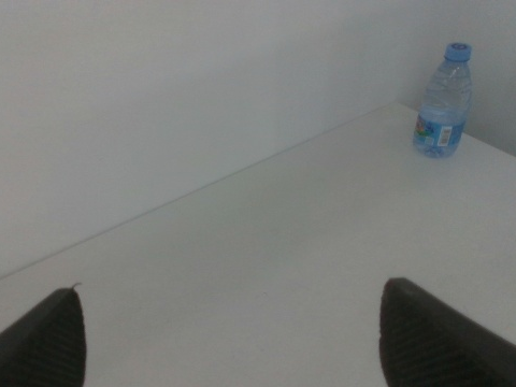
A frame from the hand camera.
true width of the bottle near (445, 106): 6.2 cm
